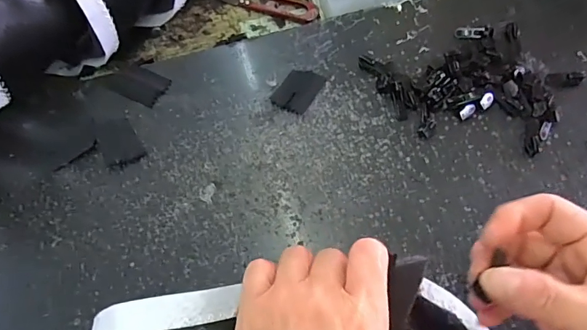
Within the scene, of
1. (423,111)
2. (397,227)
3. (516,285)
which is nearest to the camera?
(516,285)

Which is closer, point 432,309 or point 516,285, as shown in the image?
point 516,285

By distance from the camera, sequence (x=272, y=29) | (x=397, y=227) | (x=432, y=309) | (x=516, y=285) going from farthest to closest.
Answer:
(x=272, y=29) > (x=397, y=227) > (x=432, y=309) > (x=516, y=285)

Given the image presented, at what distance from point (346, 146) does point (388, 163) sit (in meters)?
0.032

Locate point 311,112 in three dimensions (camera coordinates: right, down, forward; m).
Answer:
(0.014, -0.039, 0.312)

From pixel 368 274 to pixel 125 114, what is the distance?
0.225 metres

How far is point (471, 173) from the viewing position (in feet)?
0.944

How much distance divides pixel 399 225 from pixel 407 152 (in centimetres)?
5.3

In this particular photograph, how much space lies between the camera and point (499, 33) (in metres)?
0.325

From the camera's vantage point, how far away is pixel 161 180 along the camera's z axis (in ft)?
0.984

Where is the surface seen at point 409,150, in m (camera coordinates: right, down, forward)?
(0.083, -0.010, 0.296)

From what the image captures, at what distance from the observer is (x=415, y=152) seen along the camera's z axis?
296 millimetres

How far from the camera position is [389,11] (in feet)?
1.128

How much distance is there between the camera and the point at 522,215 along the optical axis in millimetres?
198

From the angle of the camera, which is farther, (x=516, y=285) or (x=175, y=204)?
(x=175, y=204)

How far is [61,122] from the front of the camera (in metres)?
0.323

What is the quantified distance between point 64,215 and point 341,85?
8.68 inches

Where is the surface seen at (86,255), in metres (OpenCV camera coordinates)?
(-0.138, 0.060, 0.282)

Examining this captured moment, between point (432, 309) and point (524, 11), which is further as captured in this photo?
point (524, 11)

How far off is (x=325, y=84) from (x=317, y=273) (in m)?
0.162

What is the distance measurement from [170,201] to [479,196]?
0.211 m

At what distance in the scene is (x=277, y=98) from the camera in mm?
317

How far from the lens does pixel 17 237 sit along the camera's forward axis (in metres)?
0.292
